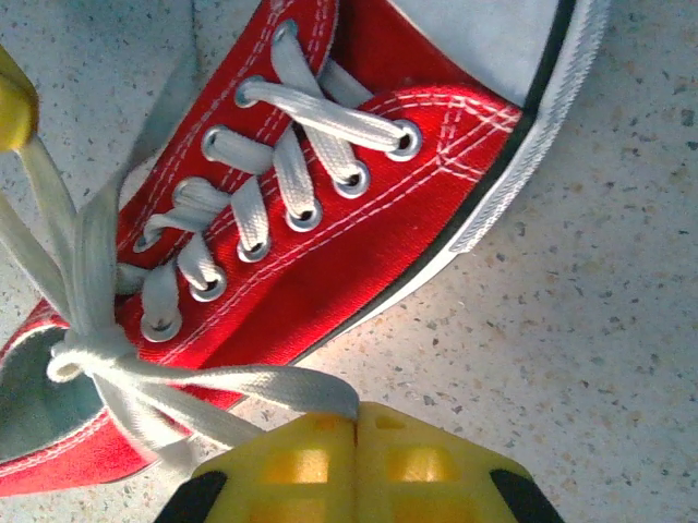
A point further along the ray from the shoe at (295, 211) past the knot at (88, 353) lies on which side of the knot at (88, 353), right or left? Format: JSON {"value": "left"}
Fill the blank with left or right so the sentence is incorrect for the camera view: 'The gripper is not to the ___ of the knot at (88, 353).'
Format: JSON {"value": "right"}
